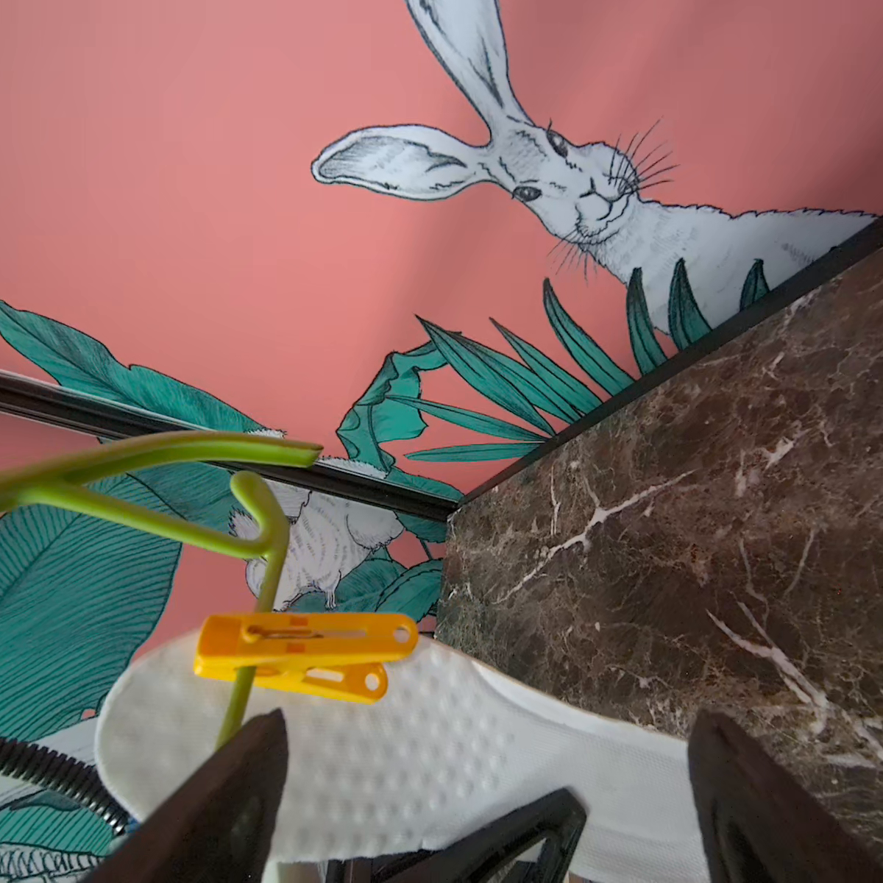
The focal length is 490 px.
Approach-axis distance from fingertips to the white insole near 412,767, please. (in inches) approx. 1.5in
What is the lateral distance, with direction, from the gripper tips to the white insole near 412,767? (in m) left 0.023m
